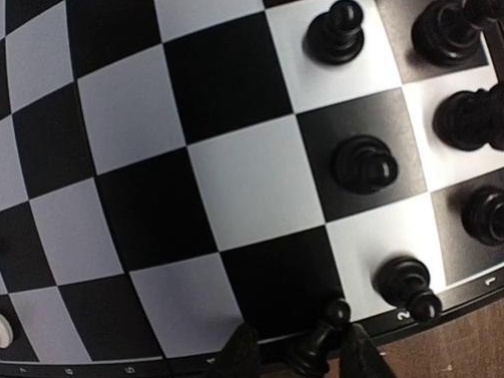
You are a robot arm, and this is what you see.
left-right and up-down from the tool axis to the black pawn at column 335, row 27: 1 cm right, 9 cm up
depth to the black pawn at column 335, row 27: 7 cm
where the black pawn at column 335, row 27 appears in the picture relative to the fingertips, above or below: above
